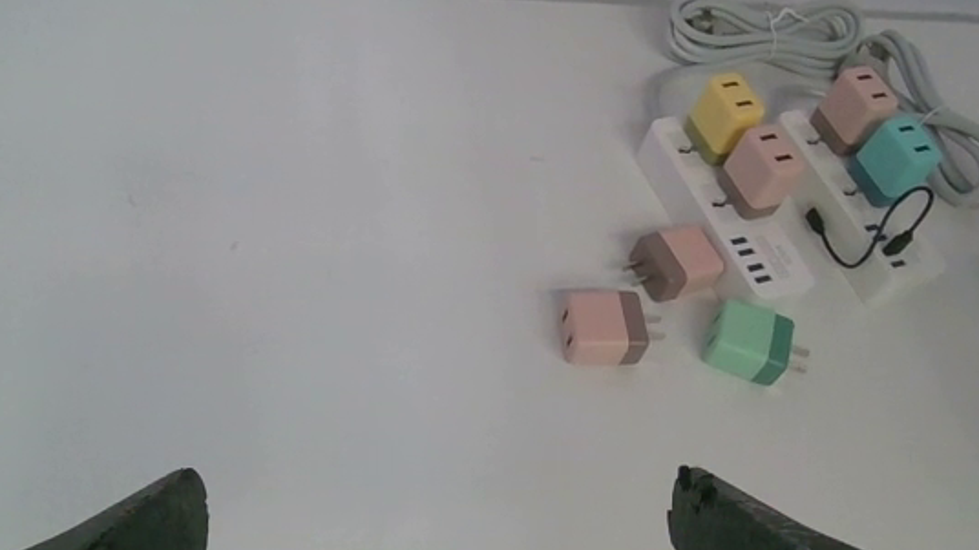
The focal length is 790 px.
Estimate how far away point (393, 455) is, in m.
0.434
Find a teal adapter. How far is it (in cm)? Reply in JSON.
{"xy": [895, 159], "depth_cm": 51.3}
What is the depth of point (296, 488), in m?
0.417
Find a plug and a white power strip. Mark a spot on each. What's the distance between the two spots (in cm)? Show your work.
Plug: pixel (751, 349), depth ≈ 47.2 cm
White power strip: pixel (768, 276), depth ≈ 49.5 cm
Gap in the image plane ≈ 5.1 cm
Depth gap = 49.5 - 47.2 = 2.3 cm
Distance = √(gap in the image plane² + depth gap²) = √(5.1² + 2.3²) = 5.6 cm
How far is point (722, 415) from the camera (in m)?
0.476
